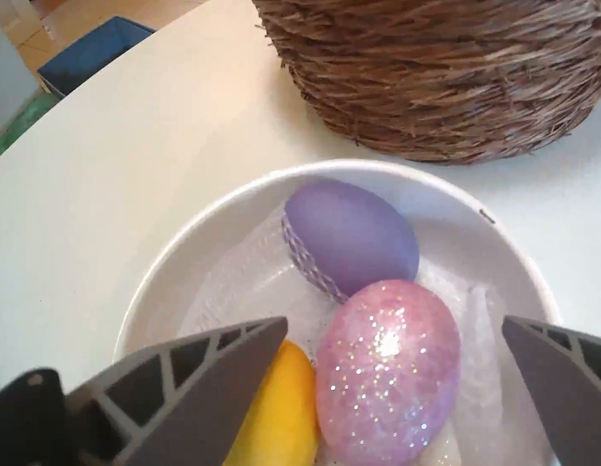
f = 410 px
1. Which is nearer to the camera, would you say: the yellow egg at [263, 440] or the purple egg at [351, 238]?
It's the yellow egg.
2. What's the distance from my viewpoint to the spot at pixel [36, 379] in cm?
It's about 7.7 centimetres away.
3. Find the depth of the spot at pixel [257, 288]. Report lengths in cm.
Its depth is about 17.2 centimetres.
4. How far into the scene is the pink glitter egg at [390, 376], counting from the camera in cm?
Approximately 10.8 centimetres.
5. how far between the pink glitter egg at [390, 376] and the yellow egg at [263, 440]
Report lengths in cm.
That's roughly 3.8 centimetres.
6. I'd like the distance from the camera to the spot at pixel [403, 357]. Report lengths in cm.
I'd say 10.8 centimetres.
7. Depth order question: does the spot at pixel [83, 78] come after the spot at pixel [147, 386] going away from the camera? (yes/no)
yes
